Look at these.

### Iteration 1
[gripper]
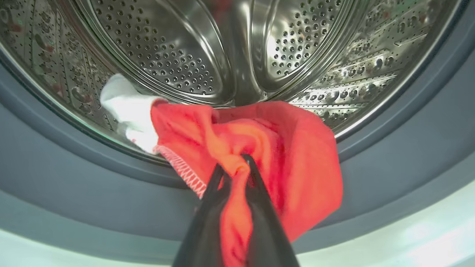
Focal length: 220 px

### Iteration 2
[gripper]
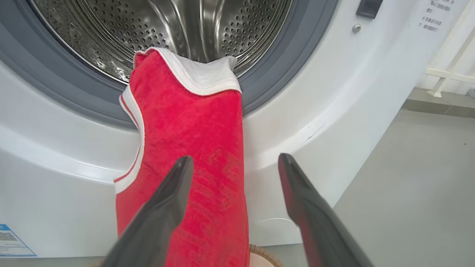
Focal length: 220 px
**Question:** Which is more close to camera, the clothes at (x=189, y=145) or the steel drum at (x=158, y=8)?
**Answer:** the clothes

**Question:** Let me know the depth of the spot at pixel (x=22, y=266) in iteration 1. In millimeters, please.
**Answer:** roughly 114mm

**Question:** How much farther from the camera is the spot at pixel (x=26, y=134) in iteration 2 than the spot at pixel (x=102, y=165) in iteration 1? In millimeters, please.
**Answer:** 66mm

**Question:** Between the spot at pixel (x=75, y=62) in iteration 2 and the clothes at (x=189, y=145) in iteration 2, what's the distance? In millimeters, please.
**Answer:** roughly 171mm

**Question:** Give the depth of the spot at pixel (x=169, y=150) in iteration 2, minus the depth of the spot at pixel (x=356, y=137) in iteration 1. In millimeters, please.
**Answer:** 70mm

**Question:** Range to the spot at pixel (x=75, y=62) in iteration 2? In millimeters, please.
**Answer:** roughly 249mm

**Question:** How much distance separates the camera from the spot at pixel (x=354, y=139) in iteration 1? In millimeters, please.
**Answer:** roughly 151mm

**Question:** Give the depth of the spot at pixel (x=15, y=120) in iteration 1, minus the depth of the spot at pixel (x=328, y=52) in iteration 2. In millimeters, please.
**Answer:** -89mm

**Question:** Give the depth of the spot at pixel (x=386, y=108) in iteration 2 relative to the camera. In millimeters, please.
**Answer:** roughly 258mm

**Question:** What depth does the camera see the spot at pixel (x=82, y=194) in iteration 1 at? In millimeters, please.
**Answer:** roughly 136mm

